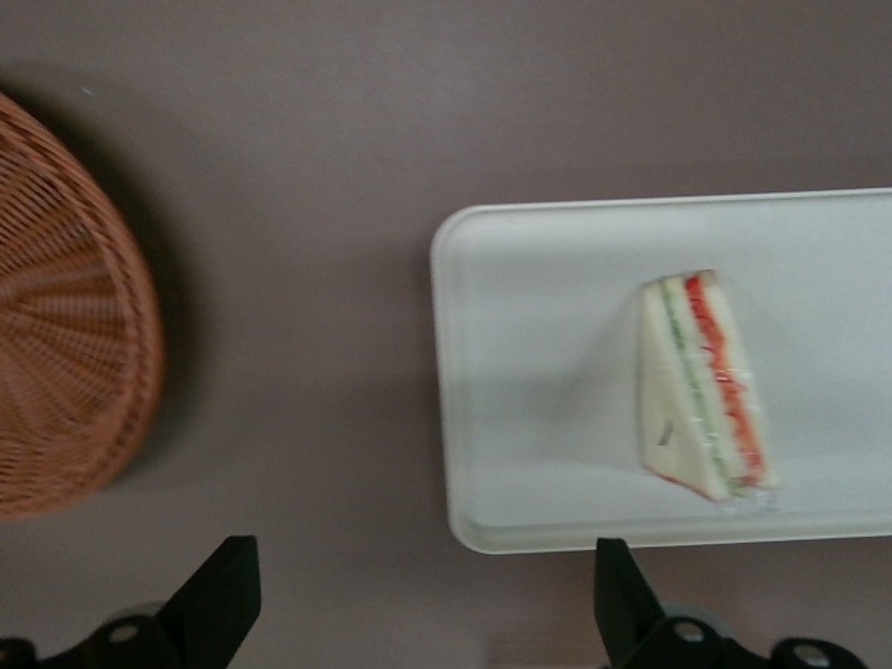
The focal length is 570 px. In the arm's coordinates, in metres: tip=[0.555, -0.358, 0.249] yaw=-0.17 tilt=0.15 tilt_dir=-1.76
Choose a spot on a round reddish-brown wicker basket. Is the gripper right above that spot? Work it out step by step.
Round reddish-brown wicker basket: pixel (80, 319)
Spot straight below the gripper: (455, 327)
Offset right in the image: about -0.249 m
Offset up in the image: about 0.011 m
Image right, in the arm's axes = (cos(yaw), sin(yaw)) = (cos(-0.17), sin(-0.17)) = (0.986, -0.169)
Image up, in the arm's axes = (-sin(yaw), cos(yaw)) = (0.169, 0.986)
Move = offset right * image right + offset up * image up = -0.249 * (0.986, -0.169) + 0.011 * (0.169, 0.986) = (-0.244, 0.053) m
Goal = tip + move = (0.555, -0.358) + (-0.244, 0.053) = (0.311, -0.305) m
Length of the move = sqrt((-0.244)^2 + 0.053^2) = 0.250 m
Lined up (within 0.02 m)? 0.250 >= 0.02, so no
